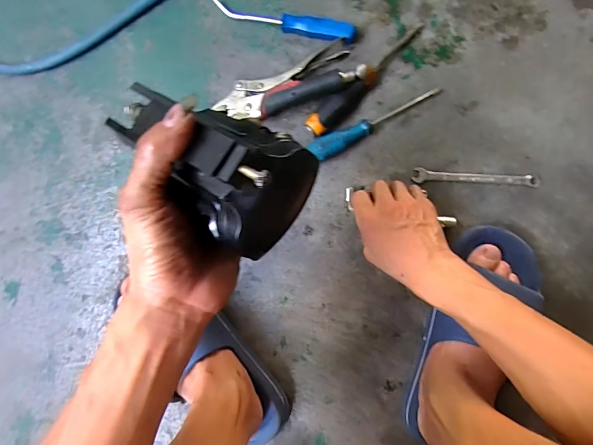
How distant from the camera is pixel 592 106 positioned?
460mm

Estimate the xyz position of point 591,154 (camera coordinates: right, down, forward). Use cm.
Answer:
(36.9, -8.5, 46.3)

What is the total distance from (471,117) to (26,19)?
65.2cm

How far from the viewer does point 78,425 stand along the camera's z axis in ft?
0.74

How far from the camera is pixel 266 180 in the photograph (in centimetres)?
19.6

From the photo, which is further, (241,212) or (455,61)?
(455,61)

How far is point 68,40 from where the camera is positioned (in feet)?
1.78

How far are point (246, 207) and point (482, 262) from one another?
34.2 centimetres

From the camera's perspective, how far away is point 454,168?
0.48m

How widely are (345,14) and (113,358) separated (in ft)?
1.58

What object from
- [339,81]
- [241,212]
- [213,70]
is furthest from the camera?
[213,70]

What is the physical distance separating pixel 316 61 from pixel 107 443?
0.45 m

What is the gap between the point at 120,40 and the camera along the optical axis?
52.8 cm

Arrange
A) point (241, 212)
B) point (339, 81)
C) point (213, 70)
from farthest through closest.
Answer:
point (213, 70) → point (339, 81) → point (241, 212)

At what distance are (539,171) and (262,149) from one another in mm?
409

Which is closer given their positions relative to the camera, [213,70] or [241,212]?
[241,212]

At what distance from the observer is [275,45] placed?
508mm

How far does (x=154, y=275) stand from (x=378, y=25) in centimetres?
43.8

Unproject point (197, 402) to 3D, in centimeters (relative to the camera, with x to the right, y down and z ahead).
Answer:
(-10.0, 18.3, 37.5)

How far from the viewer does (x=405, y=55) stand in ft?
1.58

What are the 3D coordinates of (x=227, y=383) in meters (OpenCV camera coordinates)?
(-0.075, 0.177, 0.407)

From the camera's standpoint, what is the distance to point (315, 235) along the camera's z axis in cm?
50.2
